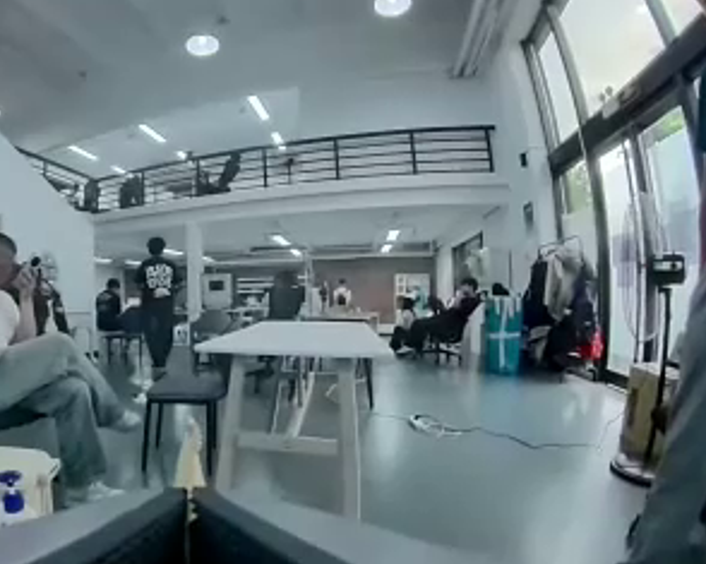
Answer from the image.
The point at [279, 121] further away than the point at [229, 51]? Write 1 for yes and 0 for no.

1

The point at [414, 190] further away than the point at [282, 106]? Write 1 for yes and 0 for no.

0

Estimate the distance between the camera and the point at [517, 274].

5.39 m.

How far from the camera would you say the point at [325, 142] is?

6.14 m.

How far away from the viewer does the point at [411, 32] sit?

5.57 m.

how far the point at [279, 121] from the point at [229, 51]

1.75 m.

